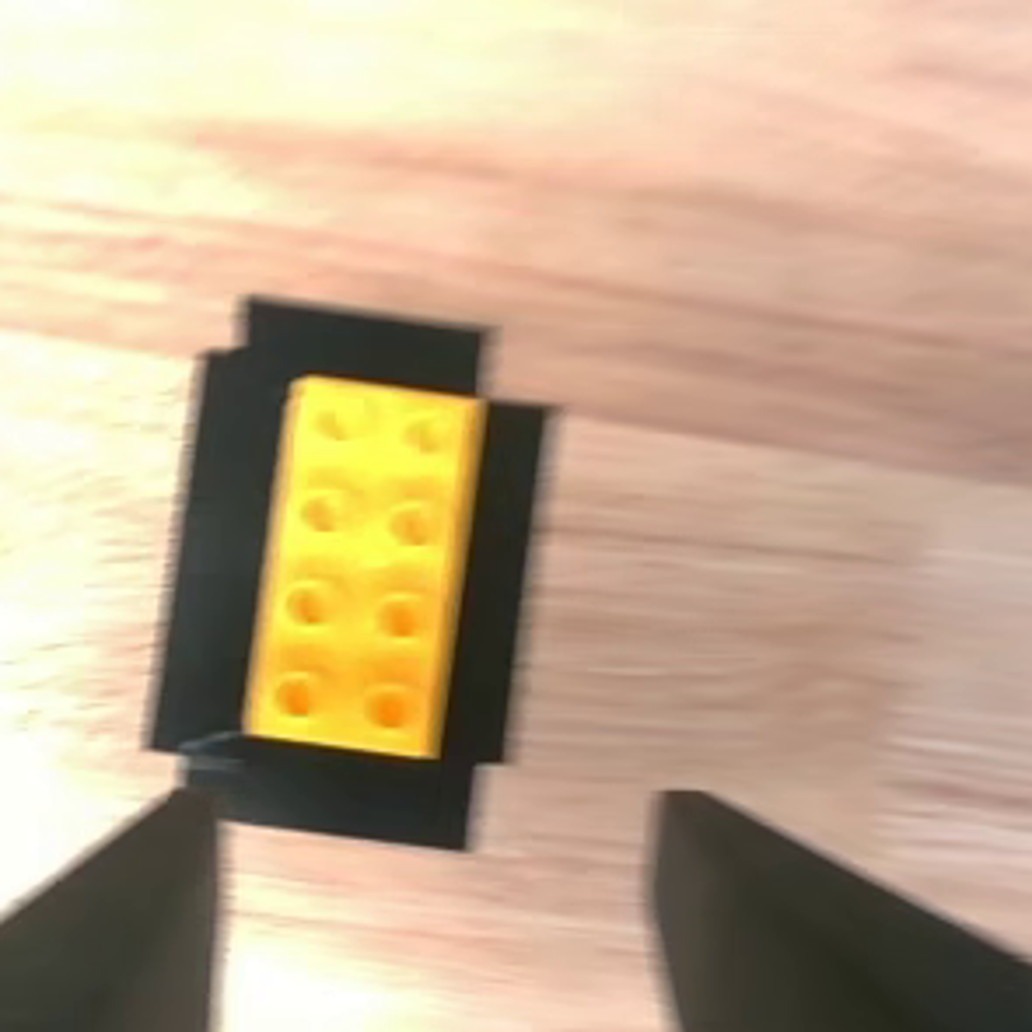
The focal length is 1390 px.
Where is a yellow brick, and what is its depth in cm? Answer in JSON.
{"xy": [372, 460], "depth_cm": 25.2}
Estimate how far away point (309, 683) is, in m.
0.247
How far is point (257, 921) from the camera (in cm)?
26.9
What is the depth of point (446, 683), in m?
0.271
